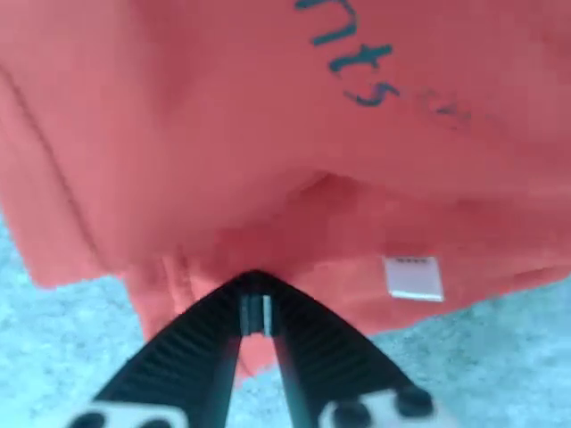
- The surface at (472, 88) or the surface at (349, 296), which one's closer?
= surface at (472, 88)
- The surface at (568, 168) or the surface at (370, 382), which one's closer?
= surface at (370, 382)
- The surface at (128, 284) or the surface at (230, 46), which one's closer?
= surface at (230, 46)
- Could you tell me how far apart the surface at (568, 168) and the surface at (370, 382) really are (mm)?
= 78
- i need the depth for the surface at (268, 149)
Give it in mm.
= 101
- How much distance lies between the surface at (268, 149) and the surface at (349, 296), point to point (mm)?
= 58
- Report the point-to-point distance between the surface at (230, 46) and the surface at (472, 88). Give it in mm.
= 60
